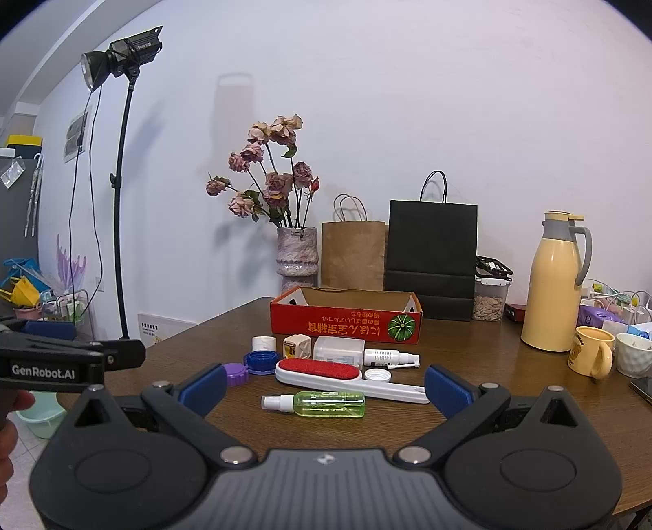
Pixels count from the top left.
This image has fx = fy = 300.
Looking through the camera, the blue lid at 261,362 is about 46.9 cm away.
Looking through the camera, the green spray bottle at 322,404 is about 35.1 cm away.
Looking through the camera, the spot at 257,88 is about 94.4 cm away.
Looking through the camera, the white spray bottle at 387,358 is about 50.0 cm away.
Looking through the camera, the spot at 337,393 is about 36.2 cm away.
Looking through the camera, the cream charger cube at 298,345 is about 51.4 cm away.
The real-world distance between the red-and-white lint brush at 322,372 and the small white cap at 377,375 is approximately 8.6 cm.
